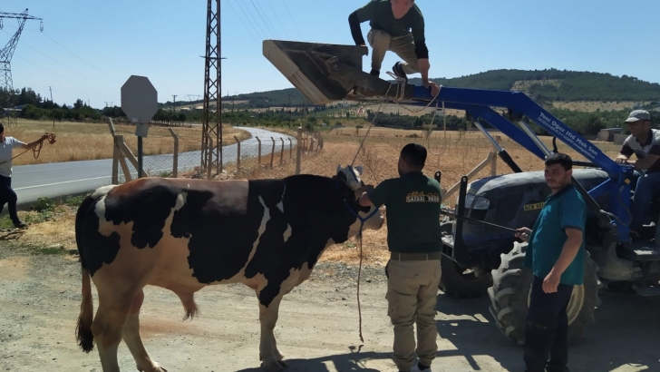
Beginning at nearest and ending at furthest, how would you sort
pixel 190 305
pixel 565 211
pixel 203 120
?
1. pixel 565 211
2. pixel 190 305
3. pixel 203 120

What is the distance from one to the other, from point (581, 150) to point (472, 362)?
2853 mm

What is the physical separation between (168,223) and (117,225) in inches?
16.5

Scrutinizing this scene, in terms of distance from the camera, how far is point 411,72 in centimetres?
622

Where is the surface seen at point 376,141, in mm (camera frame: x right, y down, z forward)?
(3878, -3652, 44219)

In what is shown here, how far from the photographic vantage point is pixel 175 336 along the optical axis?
5922mm

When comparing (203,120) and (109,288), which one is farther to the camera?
(203,120)

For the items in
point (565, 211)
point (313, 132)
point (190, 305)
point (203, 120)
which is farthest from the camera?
point (313, 132)

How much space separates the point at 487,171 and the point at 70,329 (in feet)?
56.1

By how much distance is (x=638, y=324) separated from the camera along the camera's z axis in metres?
6.83

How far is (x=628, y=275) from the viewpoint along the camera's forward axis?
6297 millimetres

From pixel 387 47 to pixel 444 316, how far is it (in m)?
3.64

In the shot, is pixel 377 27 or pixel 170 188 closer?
pixel 170 188

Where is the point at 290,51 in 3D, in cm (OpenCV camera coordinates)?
(-38, -129, 510)

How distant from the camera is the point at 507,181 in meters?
6.77

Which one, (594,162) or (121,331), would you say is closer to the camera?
(121,331)

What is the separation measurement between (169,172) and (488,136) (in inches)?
576

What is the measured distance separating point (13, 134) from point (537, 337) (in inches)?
1725

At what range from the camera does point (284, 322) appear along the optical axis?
6508 millimetres

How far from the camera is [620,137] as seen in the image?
24812 mm

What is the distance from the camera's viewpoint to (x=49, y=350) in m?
5.38

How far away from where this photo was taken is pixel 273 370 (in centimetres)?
514

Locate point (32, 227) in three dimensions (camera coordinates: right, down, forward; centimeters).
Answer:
(-607, 84, 1084)
